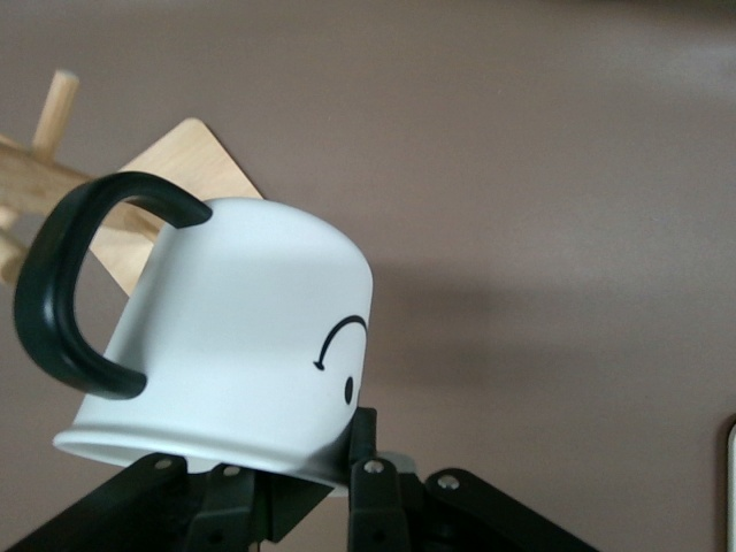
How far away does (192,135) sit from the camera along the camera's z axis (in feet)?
1.42

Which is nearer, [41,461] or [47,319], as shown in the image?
[47,319]

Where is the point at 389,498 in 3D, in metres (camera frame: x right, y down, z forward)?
(0.004, 0.050, 0.102)

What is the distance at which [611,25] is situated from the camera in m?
0.46

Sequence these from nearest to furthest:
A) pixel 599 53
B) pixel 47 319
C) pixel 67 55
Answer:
1. pixel 47 319
2. pixel 67 55
3. pixel 599 53

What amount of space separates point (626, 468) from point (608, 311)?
0.17m

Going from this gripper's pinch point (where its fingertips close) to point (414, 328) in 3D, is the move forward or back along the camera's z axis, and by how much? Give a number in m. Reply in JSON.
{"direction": "forward", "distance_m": 0.292}

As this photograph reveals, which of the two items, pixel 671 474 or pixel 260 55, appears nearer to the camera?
pixel 260 55

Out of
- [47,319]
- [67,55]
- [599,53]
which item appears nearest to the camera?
[47,319]

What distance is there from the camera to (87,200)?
3.92 inches

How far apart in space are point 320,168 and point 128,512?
388 mm

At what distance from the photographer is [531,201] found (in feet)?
1.52

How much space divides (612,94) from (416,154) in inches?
8.60

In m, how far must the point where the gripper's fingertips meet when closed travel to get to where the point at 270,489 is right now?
0.05

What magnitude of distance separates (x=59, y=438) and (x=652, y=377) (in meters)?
0.53

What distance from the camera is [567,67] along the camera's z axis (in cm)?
46.2

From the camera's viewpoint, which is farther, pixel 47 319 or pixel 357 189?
pixel 357 189

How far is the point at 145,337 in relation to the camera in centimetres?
12.0

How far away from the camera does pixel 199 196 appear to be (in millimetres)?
433

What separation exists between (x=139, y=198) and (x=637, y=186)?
19.60 inches

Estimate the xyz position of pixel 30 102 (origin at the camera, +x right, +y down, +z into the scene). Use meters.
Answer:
(-0.332, -0.173, 0.430)

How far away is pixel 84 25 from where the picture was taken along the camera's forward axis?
0.43 m

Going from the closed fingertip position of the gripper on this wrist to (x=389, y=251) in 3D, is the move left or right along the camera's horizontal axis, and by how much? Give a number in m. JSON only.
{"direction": "right", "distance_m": 0.028}

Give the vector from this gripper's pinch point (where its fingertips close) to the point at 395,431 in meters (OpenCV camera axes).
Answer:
(0.034, 0.092, 0.292)

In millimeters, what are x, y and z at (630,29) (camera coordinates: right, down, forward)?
(273, -265, 465)

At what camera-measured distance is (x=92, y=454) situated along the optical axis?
0.13 m

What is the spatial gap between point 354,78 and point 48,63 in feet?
0.98
